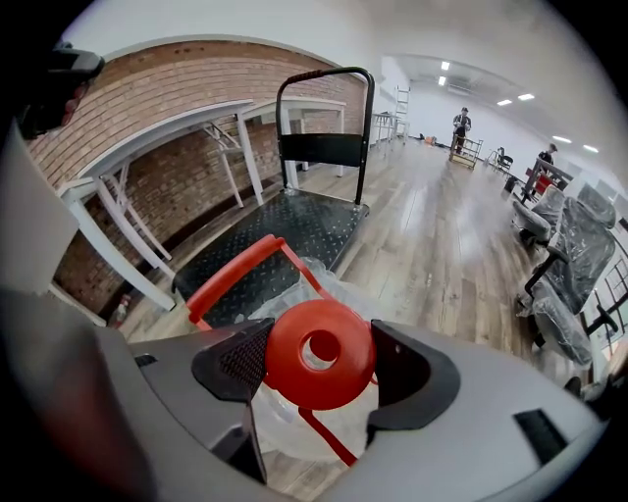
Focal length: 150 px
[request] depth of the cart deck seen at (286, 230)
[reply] 662 millimetres
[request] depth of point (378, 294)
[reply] 604 millimetres
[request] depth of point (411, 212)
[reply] 1028 millimetres
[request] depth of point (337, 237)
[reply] 619 millimetres
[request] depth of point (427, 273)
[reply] 654 millimetres
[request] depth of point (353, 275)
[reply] 680 millimetres
